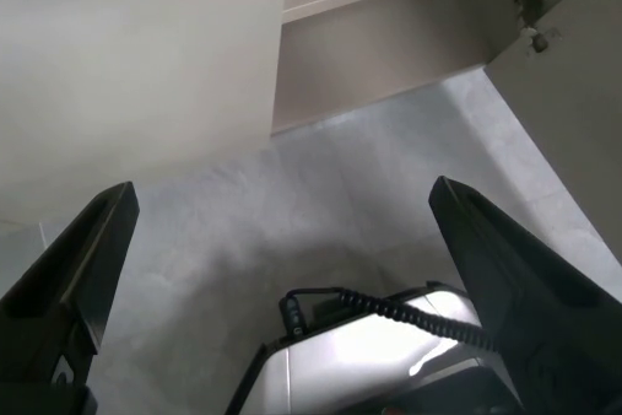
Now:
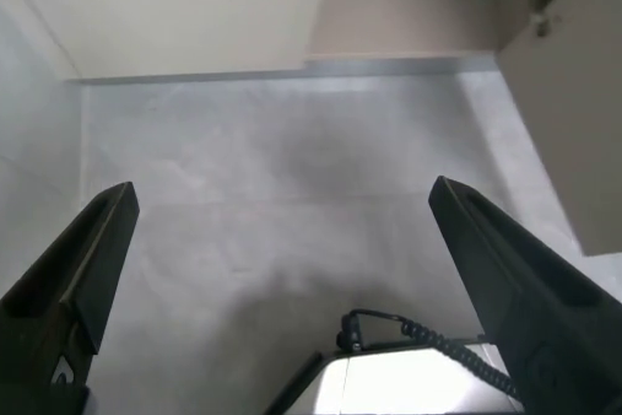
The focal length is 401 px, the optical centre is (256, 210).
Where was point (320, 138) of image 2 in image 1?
[307, 201]
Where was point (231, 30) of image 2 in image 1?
[175, 148]
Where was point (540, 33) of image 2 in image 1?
[535, 49]
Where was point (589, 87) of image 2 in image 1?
[613, 112]
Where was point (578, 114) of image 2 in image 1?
[602, 140]
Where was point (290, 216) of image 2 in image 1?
hidden
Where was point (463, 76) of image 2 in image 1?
[448, 84]
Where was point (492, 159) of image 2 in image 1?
[501, 173]
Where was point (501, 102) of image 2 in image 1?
[497, 103]
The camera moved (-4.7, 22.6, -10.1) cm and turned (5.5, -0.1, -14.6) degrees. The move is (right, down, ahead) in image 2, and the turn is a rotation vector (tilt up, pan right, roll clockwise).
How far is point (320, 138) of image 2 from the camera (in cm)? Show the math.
Same point in image 1: (307, 201)
Lens distortion: small
With the camera's turn undone = (307, 201) rotated by (-5.5, 0.1, 14.6) degrees = (304, 252)
Parallax in y = 252 - 138 = 114 px
Pixels from centre = 252 - 210 = 42 px
Depth = (focal length * move down - pixels from centre * move ahead) / parallax = (401 * 22.6 - 42 * (-10.1)) / 114 = (9062.6 - (-424.2)) / 114 = 9486.8 / 114 = 83.2 cm
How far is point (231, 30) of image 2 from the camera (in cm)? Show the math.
Same point in image 1: (175, 148)
Lens distortion: small
With the camera's turn undone = (175, 148) rotated by (-5.5, 0.1, 14.6) degrees = (190, 169)
Parallax in y = 169 - 30 = 139 px
Pixels from centre = 169 - 210 = -41 px
Depth = (focal length * move down - pixels from centre * move ahead) / parallax = (401 * 22.6 - (-41) * (-10.1)) / 139 = (9062.6 - 414.1) / 139 = 8648.5 / 139 = 62.2 cm
